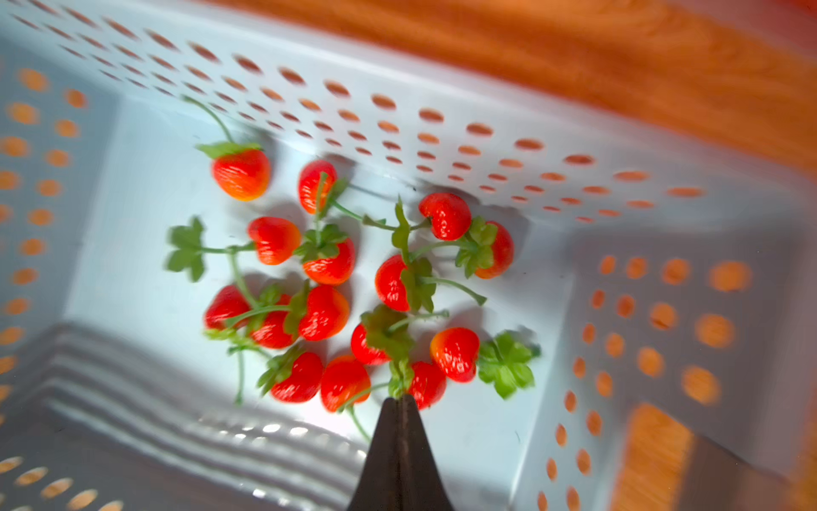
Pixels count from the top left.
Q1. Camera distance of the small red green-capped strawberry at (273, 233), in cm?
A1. Its depth is about 14.6cm.

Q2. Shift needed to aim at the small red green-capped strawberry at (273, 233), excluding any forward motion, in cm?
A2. About 6.6cm left and 3.0cm up.

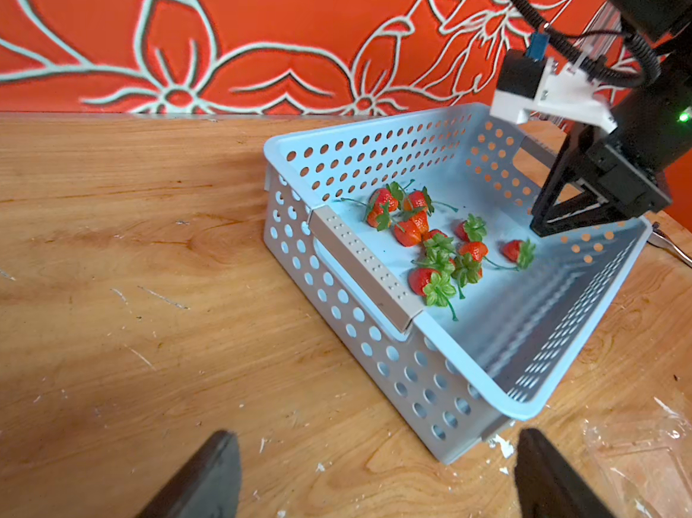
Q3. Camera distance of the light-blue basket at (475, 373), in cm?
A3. Its depth is about 18.2cm.

